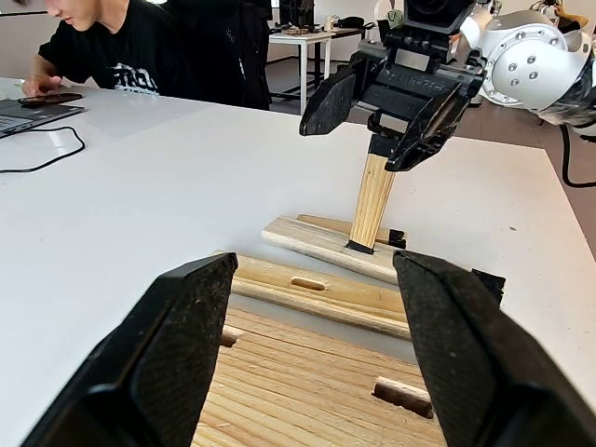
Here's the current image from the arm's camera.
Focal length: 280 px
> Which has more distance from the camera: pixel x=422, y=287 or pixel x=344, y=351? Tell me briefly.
Pixel x=344, y=351 is the more distant one.
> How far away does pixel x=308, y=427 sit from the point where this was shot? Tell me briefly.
Around 0.159 metres.
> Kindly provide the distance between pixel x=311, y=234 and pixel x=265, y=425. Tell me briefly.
The distance is about 0.179 metres.
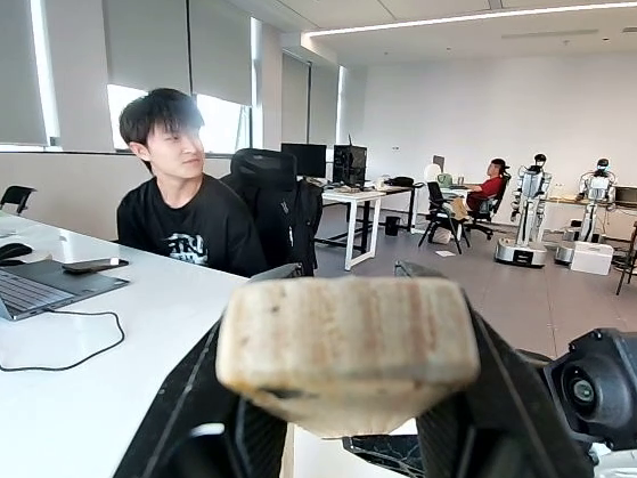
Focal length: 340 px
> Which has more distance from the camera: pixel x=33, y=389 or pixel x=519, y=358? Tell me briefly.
Pixel x=33, y=389 is the more distant one.
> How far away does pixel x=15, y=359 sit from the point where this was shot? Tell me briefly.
Around 0.537 metres.
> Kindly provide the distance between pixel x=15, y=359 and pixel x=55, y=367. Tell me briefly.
The distance is about 0.072 metres.
